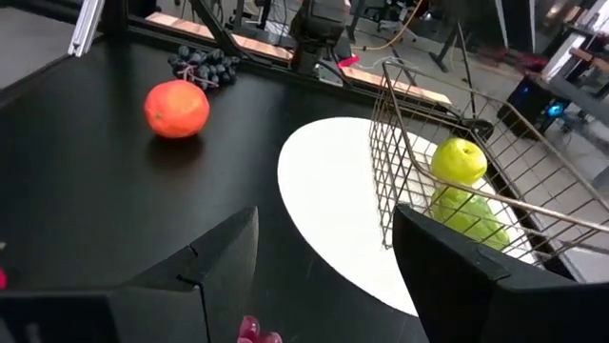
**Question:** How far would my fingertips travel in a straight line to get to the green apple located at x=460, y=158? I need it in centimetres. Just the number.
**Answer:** 39.2

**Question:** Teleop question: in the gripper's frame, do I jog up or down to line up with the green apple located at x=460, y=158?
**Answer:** down

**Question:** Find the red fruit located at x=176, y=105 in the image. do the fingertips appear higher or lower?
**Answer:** lower

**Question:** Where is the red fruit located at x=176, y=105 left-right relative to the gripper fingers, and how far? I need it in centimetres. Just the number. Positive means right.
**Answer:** -15.6

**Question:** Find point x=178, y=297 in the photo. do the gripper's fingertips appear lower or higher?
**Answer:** higher

